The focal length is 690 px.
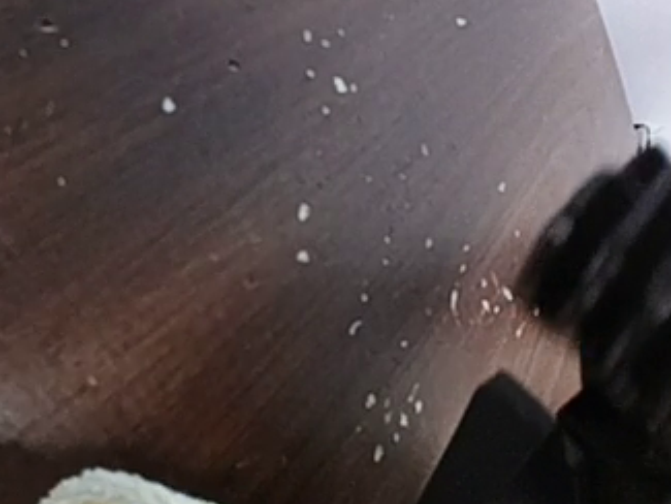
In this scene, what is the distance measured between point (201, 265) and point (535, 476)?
0.253 feet

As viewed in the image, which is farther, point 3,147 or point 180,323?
point 180,323

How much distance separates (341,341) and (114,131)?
73mm

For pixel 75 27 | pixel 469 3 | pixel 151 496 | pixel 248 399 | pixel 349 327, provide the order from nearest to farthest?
pixel 151 496, pixel 75 27, pixel 248 399, pixel 349 327, pixel 469 3

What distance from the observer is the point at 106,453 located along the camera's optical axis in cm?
10.1

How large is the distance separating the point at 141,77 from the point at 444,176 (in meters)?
0.122

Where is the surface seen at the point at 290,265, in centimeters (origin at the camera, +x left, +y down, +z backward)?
(1.0, 0.3, -14.5)

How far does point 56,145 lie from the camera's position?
101mm

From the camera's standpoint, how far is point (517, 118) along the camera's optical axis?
292 millimetres

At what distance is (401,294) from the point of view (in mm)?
184

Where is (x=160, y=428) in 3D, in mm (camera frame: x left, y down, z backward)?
(29, 30, -111)

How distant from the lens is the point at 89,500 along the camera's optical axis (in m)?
0.084

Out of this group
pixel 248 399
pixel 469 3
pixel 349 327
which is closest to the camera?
pixel 248 399

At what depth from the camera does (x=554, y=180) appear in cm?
32.6

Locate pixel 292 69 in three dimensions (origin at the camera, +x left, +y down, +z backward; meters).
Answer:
(0.010, -0.042, -0.157)

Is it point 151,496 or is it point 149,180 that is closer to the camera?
point 151,496

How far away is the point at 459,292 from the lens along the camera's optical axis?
21.5 cm

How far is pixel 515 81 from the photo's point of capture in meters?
0.299

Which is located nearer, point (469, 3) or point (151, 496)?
point (151, 496)

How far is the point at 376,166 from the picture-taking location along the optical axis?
18.2 cm

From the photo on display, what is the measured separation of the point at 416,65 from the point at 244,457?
0.137 meters

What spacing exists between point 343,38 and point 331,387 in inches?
3.56

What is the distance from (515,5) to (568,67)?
9.1 centimetres
